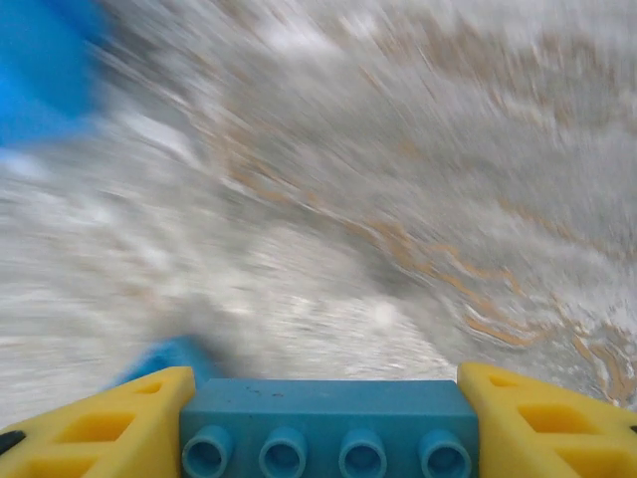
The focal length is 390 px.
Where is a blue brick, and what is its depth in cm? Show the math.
Position in the image: (244, 428)
Opposite edges: (180, 428), (477, 428)
Size in pixels = 477 − 180 = 297 px
Actual size ≈ 5.6 cm
Depth = focal length × actual size / size in pixels = 390 × 5.6 / 297 = 7.4 cm
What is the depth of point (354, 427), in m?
0.072
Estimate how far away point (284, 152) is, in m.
0.181
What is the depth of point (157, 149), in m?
0.189
